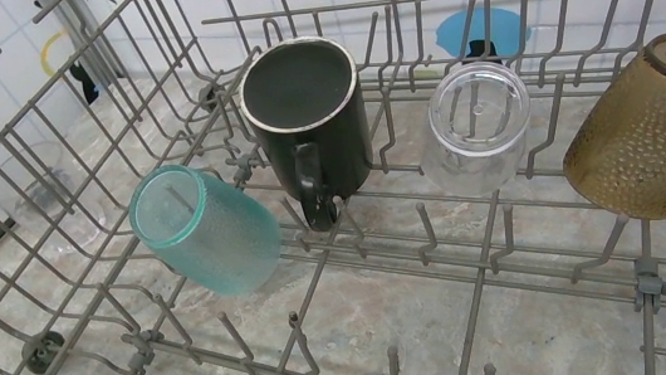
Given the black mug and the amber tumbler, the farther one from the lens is the black mug.
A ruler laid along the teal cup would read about 11 cm.
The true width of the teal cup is 6 cm.
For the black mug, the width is 7 cm.
